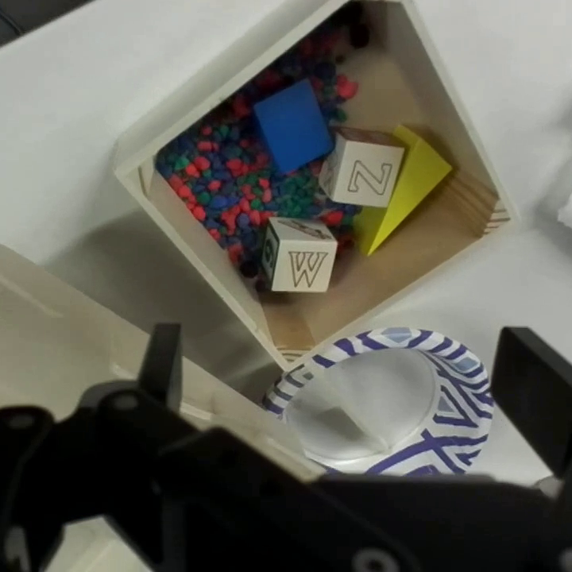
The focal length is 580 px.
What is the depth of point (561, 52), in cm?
29.1
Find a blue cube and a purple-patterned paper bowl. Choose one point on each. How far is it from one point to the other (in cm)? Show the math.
Blue cube: pixel (291, 125), depth ≈ 27.3 cm
Purple-patterned paper bowl: pixel (452, 397), depth ≈ 37.0 cm
Difference across the image ≈ 18.5 cm
Depth difference = 37.0 - 27.3 = 9.7 cm
Distance = sqrt(difference across the image^2 + depth difference^2) = sqrt(18.5^2 + 9.7^2) = 20.9 cm
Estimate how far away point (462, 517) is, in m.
0.088
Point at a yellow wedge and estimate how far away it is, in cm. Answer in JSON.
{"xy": [408, 186], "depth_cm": 28.5}
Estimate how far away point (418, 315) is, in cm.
36.1
